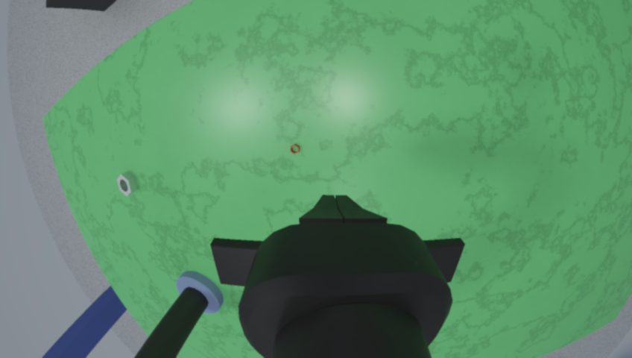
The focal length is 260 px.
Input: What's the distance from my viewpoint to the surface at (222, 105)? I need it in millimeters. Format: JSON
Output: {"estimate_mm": 264}
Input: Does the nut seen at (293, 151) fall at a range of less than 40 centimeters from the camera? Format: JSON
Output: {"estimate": true}
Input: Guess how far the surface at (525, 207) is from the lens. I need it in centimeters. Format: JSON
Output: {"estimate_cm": 24.1}
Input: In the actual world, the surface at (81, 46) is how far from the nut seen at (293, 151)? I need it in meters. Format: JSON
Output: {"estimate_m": 2.193}
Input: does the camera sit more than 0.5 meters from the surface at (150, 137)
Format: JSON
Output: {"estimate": false}
